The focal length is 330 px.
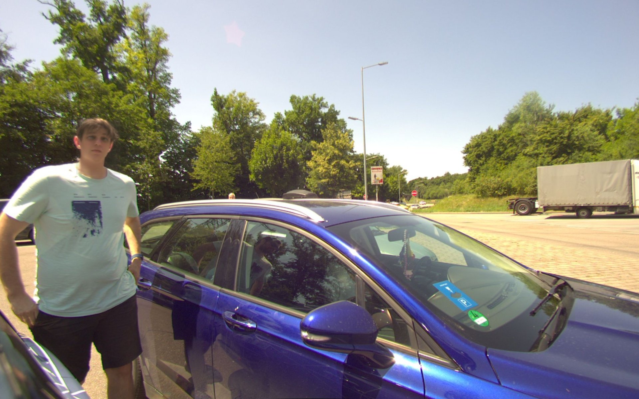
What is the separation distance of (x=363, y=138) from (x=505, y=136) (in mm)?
30192

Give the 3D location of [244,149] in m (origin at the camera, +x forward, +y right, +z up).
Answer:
(45.82, -9.67, 6.53)

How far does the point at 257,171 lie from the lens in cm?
3459

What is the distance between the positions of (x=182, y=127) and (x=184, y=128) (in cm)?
97

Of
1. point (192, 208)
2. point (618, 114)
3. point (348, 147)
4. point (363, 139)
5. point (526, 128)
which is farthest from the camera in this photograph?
point (526, 128)

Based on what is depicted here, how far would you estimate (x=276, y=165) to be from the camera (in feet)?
115

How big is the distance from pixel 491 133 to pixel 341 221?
51.7 m

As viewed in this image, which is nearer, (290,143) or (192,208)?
(192,208)

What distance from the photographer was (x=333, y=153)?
2368 cm

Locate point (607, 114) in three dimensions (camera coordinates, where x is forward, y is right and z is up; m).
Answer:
(39.49, 34.87, 9.66)

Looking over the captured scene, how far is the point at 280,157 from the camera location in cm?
3474

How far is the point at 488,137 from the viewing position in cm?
4609

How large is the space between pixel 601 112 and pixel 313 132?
47.3 m

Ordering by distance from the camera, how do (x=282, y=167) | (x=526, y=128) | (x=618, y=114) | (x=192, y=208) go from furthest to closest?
(x=526, y=128), (x=618, y=114), (x=282, y=167), (x=192, y=208)

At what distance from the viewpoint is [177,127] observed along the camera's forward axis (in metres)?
42.9

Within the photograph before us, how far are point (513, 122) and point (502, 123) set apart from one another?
145 centimetres

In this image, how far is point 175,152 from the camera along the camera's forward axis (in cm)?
3985

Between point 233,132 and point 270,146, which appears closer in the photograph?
point 270,146

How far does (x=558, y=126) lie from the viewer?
34.7 metres

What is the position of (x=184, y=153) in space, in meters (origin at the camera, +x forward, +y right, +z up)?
(40.42, -15.78, 5.37)

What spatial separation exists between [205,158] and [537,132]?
37230 millimetres

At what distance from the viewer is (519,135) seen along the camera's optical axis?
4720 cm
